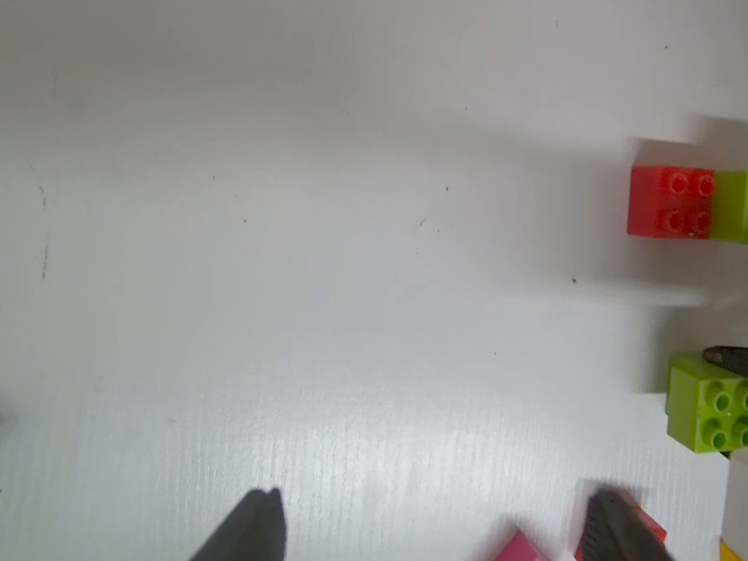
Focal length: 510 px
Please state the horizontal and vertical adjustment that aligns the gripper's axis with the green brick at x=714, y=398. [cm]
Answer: Right: 13.1 centimeters and down: 8.7 centimeters
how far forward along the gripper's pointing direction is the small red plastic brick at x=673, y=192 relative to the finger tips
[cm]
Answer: 15.7 centimeters
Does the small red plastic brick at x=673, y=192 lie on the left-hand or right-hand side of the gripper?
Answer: Right
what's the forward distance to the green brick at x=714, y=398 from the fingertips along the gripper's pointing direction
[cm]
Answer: 11.7 centimeters
